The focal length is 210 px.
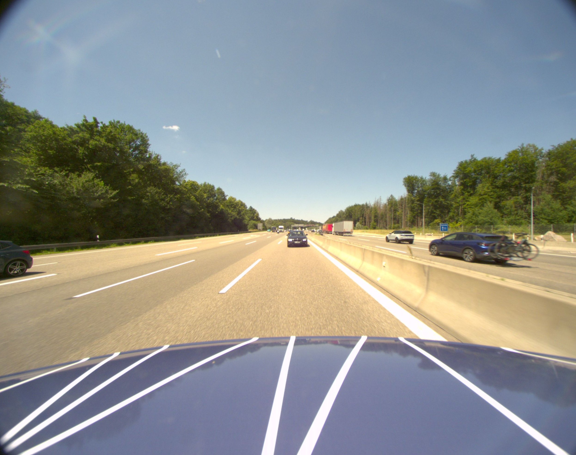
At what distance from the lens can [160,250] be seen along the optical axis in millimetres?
19210

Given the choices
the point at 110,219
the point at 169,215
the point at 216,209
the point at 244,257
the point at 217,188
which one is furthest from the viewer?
the point at 217,188

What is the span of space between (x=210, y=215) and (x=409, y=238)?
5123 centimetres

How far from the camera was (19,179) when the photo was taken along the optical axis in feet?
60.2

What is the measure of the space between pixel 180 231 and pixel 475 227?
7286cm

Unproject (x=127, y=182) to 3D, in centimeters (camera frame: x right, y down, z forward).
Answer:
(-2511, -703, 3390)

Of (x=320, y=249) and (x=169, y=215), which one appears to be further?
(x=169, y=215)

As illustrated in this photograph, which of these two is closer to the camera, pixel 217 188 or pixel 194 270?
pixel 194 270

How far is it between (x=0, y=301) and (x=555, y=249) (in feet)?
57.4

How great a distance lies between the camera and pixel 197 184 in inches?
2164

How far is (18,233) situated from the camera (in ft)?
63.8

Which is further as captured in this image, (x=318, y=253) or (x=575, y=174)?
(x=575, y=174)

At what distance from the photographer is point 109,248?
2204cm

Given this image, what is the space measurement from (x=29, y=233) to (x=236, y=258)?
2378 centimetres

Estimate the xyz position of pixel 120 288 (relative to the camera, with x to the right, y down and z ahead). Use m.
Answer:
(-5.09, 1.87, 6.53)

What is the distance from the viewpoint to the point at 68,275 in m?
8.66

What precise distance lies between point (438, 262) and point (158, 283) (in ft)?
44.7

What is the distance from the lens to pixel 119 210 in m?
29.5

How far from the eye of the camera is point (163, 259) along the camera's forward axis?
42.9ft

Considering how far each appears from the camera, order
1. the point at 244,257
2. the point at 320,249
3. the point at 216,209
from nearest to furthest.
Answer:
the point at 244,257 → the point at 320,249 → the point at 216,209

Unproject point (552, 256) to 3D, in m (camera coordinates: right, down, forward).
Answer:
(9.84, 1.08, 7.56)

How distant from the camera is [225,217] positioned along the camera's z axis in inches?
2806

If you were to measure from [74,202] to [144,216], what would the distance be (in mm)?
11937
